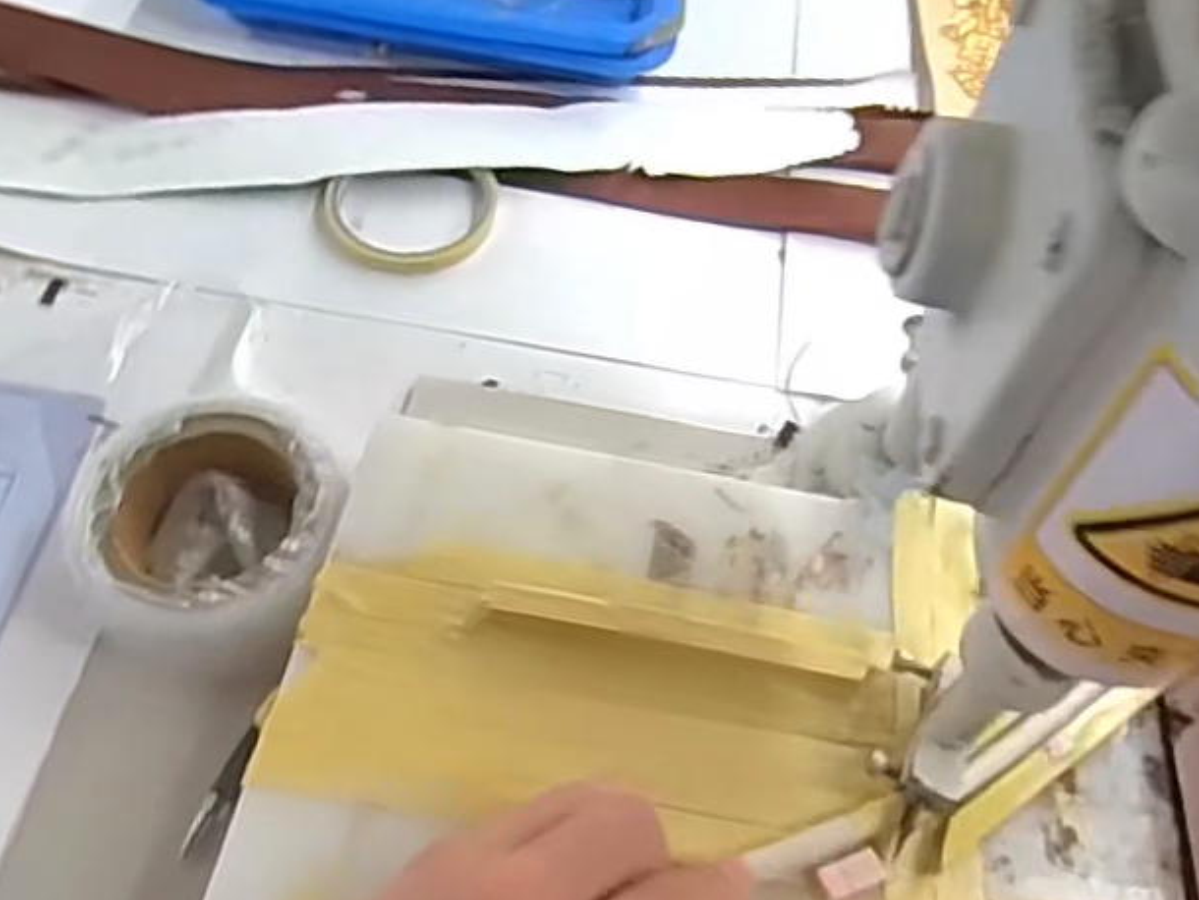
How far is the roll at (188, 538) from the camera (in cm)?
45.9
